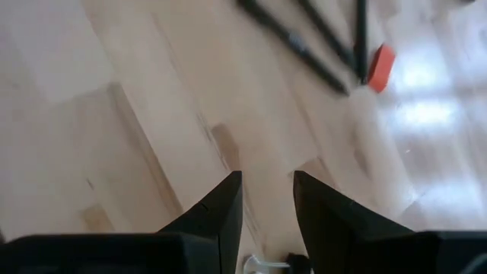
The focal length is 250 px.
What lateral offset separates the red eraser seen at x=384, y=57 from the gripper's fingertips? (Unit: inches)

right by 5.1 inches

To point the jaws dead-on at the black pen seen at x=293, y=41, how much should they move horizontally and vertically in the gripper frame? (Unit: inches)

right by 1.1 inches, up by 2.3 inches

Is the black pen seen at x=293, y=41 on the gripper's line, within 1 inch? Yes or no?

no

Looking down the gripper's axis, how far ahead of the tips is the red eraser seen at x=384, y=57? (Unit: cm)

17.1 centimetres

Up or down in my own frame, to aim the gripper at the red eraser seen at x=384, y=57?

up

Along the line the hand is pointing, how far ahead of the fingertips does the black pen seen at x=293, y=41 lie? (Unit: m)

0.131 metres

